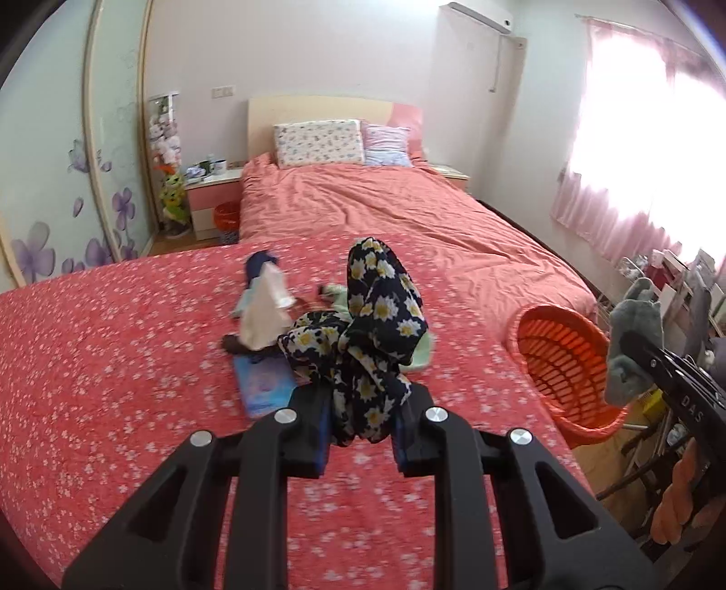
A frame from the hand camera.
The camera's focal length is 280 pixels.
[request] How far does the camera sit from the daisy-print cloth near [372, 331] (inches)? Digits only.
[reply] 3.7
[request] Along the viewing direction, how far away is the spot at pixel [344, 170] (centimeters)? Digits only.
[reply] 181.3
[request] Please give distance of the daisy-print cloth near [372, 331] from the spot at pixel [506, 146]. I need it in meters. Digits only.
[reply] 3.351
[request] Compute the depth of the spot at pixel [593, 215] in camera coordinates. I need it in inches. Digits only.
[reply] 68.4
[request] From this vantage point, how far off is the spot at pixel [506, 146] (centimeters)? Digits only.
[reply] 249.4
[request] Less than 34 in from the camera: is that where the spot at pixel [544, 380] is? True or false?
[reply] true
